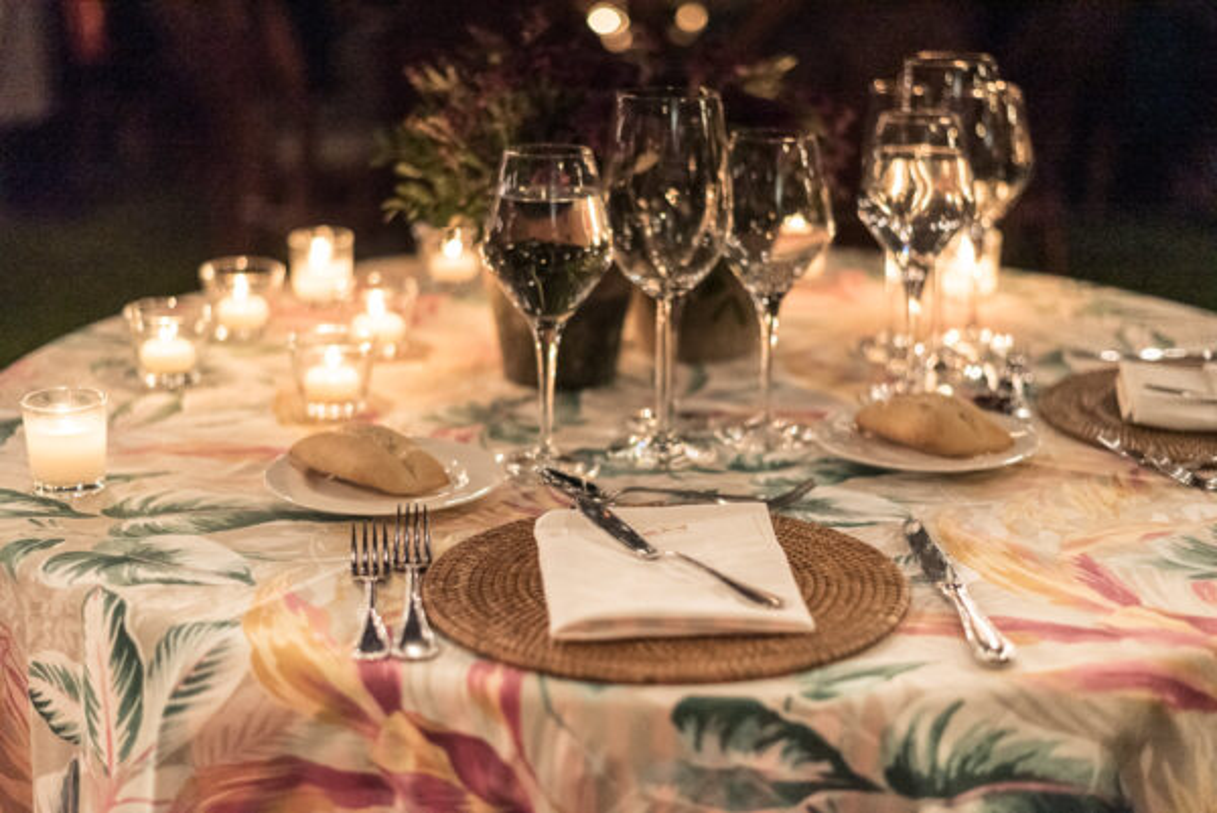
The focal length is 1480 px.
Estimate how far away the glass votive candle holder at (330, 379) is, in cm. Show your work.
Edges: (330, 325), (330, 423)
Actual span ≈ 11.5 cm
Span in the image = 423 − 325 = 98 px
Depth = focal length × actual span ÷ span in the image = 1480 × 11.5 ÷ 98 = 173.7 cm
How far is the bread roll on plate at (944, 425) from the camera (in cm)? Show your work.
Edges: (856, 411), (1014, 440)
Actual span ≈ 16.7 cm
Span in the image = √((1014 − 856)² + (440 − 411)²) = 161 px
Depth = focal length × actual span ÷ span in the image = 1480 × 16.7 ÷ 161 = 153.5 cm
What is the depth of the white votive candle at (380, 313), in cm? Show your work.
Edges: (382, 286), (382, 348)
Actual span ≈ 8.5 cm
Span in the image = 348 − 286 = 62 px
Depth = focal length × actual span ÷ span in the image = 1480 × 8.5 ÷ 62 = 202.9 cm
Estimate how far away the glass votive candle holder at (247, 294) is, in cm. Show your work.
Edges: (242, 255), (242, 342)
Actual span ≈ 12.4 cm
Span in the image = 342 − 255 = 87 px
Depth = focal length × actual span ÷ span in the image = 1480 × 12.4 ÷ 87 = 210.9 cm
